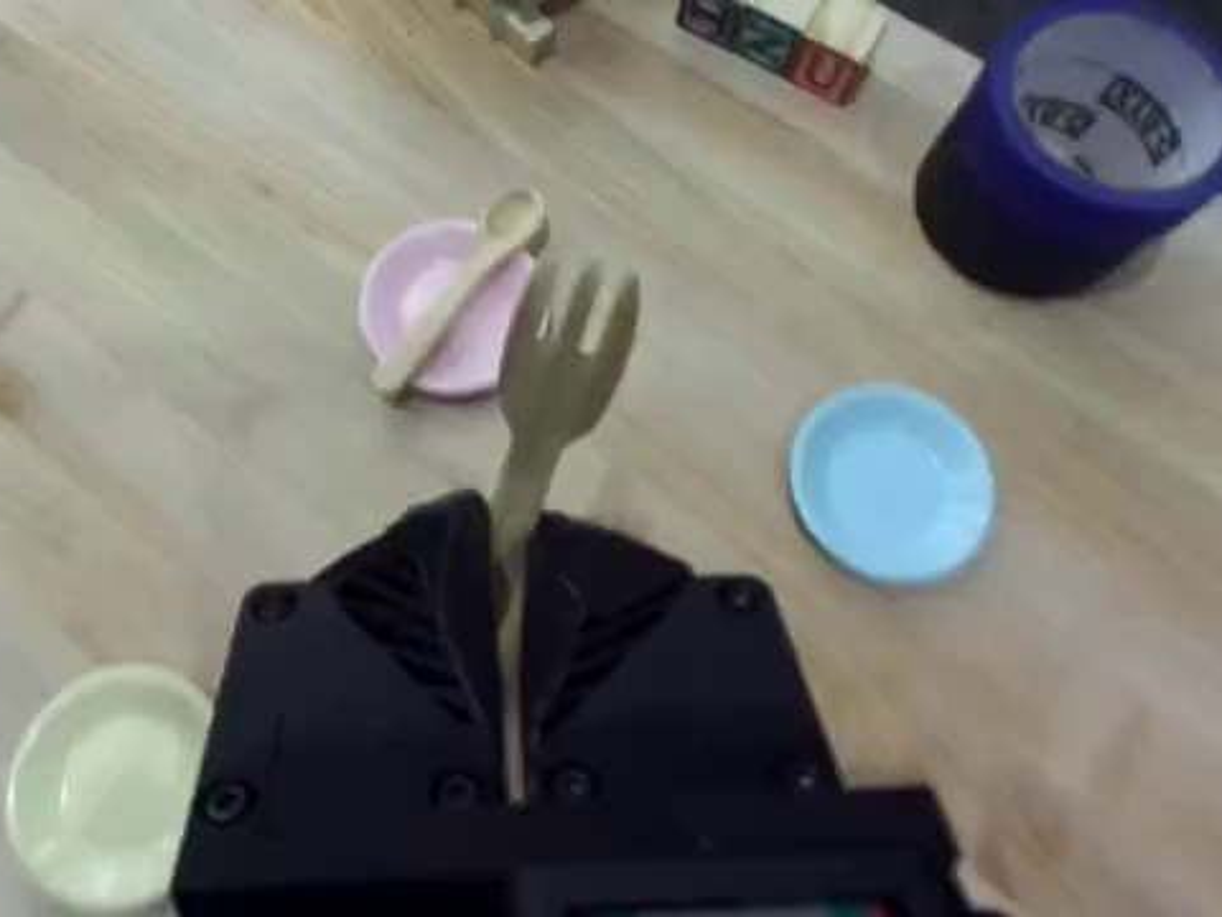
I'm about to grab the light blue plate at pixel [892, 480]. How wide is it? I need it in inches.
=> 3 in
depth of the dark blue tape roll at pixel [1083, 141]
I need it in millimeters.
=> 404 mm
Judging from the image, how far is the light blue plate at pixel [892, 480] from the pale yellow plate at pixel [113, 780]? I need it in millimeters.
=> 316 mm
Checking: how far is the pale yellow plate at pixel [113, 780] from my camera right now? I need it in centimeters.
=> 33 cm
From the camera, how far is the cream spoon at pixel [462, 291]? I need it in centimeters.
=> 39 cm
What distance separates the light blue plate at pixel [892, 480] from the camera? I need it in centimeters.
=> 37 cm
